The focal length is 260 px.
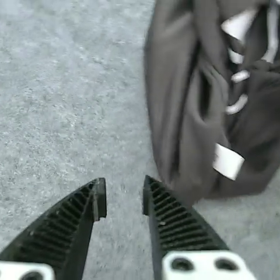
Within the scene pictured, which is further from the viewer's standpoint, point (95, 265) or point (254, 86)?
point (95, 265)

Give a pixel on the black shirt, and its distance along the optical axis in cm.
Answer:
(214, 99), 19.8 cm

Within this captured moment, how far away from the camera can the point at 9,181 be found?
0.689 feet

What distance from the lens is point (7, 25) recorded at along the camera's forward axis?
0.196 metres

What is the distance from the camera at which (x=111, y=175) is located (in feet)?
0.694

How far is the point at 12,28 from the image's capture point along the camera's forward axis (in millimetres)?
196

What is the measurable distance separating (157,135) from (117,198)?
0.198 feet

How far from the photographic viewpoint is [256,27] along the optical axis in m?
0.197

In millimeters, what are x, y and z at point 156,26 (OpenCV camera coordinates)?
(12, -84, 199)

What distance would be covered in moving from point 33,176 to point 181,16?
0.552 ft

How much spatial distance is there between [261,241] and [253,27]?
6.45 inches

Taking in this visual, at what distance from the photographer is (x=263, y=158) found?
0.206 metres

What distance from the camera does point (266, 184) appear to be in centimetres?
21.2

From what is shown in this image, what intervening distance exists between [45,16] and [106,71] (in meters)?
0.061

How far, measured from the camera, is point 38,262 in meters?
0.078

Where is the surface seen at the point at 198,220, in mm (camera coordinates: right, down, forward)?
(21, 29, 99)
